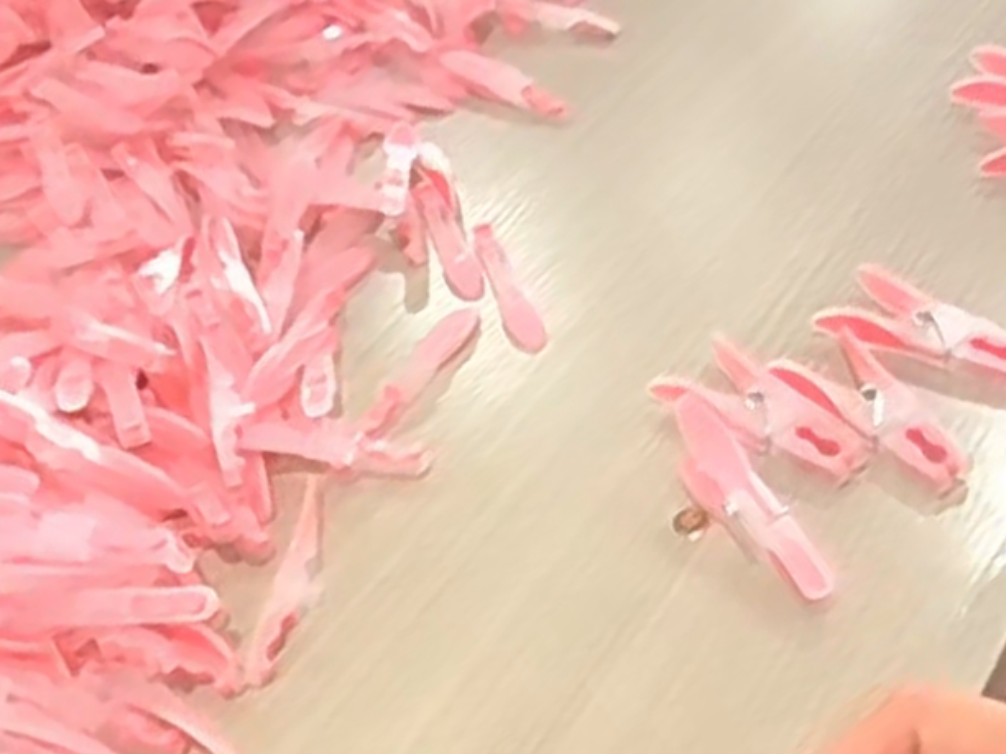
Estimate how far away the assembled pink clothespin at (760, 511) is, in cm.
42.3
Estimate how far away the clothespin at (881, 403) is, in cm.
45.6
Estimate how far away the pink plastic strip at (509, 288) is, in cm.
53.8
